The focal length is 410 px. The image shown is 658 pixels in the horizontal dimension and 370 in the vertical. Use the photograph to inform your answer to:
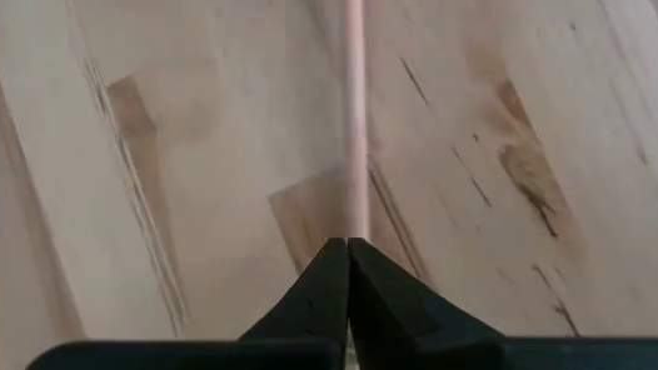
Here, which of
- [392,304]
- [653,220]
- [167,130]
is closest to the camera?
[392,304]

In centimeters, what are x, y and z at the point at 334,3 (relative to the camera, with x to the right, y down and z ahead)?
(0.2, -6.0, 13.4)

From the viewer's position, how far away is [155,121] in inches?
5.71

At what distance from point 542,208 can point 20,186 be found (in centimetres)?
18.9

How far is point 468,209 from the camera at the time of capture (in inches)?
5.00

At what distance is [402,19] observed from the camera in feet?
0.429

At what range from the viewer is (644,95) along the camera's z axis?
0.119 metres

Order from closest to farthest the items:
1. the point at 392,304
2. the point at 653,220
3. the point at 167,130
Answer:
1. the point at 392,304
2. the point at 653,220
3. the point at 167,130

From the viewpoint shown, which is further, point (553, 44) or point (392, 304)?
point (553, 44)

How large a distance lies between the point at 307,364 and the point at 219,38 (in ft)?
0.430

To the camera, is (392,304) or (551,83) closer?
(392,304)

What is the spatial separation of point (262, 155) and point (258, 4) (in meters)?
0.052

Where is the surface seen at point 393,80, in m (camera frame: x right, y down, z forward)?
(0.021, -0.033, 0.131)

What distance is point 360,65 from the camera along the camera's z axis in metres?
0.132

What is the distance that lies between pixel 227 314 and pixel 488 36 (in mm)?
125

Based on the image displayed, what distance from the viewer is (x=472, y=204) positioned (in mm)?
127

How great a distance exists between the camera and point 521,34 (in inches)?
4.91

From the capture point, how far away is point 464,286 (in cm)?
12.7

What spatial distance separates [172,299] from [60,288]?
0.048 m

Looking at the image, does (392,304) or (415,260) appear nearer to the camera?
(392,304)

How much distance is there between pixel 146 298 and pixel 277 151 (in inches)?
2.84

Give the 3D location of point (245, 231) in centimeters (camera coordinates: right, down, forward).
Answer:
(-2.9, 1.6, 13.9)

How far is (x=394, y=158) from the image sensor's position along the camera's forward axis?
0.429 ft
